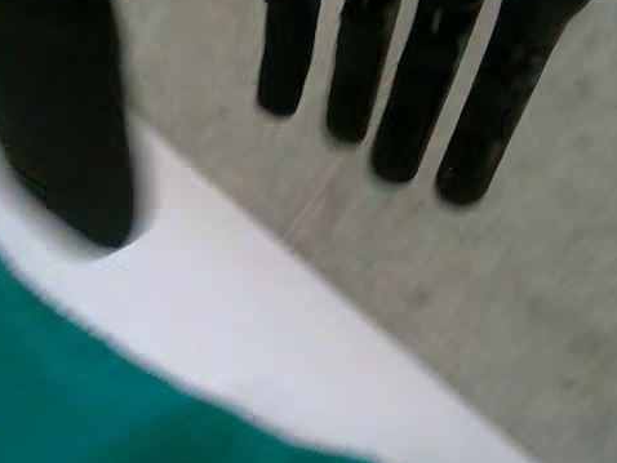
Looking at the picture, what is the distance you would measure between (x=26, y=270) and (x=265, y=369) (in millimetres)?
219

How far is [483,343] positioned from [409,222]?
0.603ft

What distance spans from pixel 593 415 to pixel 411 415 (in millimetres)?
240

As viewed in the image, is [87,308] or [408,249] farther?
[408,249]

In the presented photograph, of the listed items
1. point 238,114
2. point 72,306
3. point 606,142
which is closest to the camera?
point 72,306

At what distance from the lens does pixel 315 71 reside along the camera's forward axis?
0.741 meters

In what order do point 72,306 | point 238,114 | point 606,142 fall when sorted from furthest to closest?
point 238,114
point 606,142
point 72,306

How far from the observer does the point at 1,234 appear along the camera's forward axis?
407 mm

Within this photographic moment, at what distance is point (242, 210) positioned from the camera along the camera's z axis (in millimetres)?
797

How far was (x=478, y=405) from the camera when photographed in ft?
2.213

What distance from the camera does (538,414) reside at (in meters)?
0.645

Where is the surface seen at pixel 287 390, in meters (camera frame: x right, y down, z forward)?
(-0.020, 0.143, 0.460)

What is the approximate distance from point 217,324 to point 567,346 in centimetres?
42.9

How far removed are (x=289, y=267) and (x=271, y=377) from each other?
26.5 cm

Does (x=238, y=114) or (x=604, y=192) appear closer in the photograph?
(x=604, y=192)

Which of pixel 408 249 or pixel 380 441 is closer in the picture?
pixel 380 441

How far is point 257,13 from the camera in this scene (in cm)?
77.6

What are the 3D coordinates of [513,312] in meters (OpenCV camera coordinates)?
(0.258, 0.103, 0.651)

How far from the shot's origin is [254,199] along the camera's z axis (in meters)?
0.798

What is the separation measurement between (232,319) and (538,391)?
40.3 centimetres

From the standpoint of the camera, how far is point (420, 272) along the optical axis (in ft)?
2.285

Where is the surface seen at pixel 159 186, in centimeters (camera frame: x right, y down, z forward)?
(-20.1, -6.1, 67.8)

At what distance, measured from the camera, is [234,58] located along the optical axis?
31.45 inches
